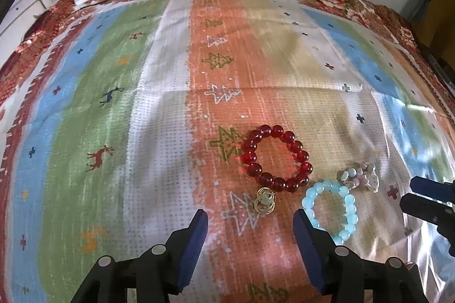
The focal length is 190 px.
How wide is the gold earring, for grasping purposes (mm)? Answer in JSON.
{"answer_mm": 19}
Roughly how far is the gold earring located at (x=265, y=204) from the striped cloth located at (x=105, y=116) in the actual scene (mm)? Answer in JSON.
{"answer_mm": 203}
